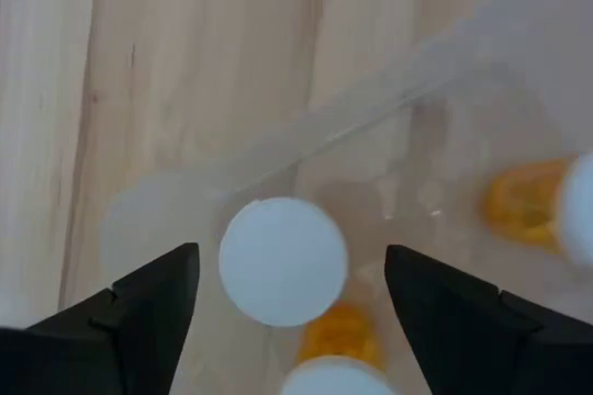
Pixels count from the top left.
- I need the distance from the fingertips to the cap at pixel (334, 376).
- 5 centimeters.
